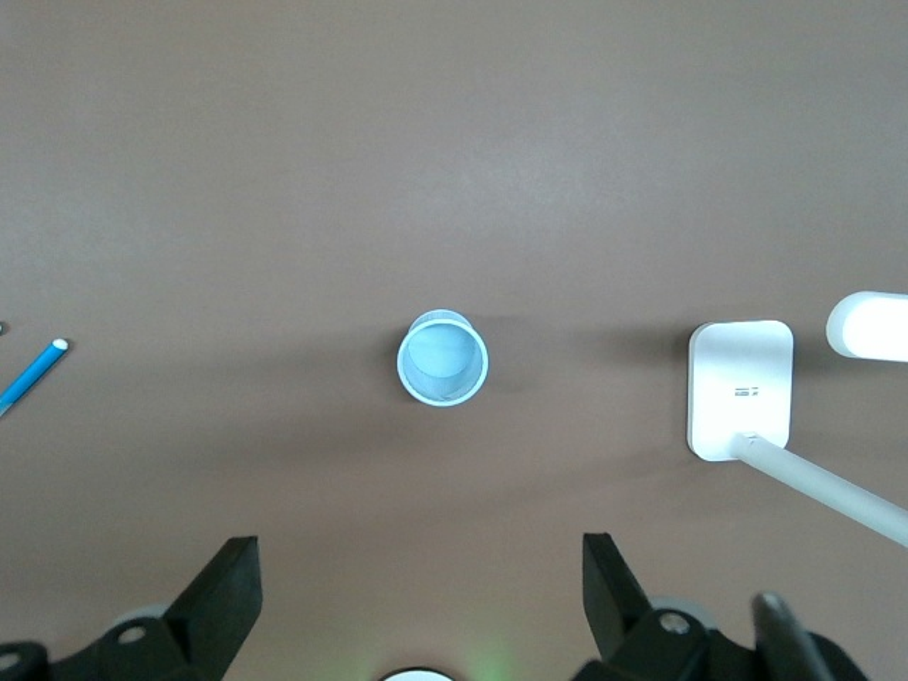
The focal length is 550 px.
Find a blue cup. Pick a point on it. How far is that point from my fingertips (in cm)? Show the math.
Where the fingertips would meet: pixel (421, 542), depth ≈ 16.4 cm
Blue cup: pixel (443, 358), depth ≈ 63.5 cm
Forward = object depth - fingertip depth = 63.5 - 16.4 = 47.1 cm
Right of the fingertips ≈ -0.5 cm
Down from the fingertips ≈ -4.2 cm
Distance = √(forward² + right² + down²) = √(47.1² + (-0.5)² + (-4.2)²) = 47.3 cm
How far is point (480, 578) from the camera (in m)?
0.689
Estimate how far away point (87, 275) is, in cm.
61.7
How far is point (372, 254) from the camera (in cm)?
62.4
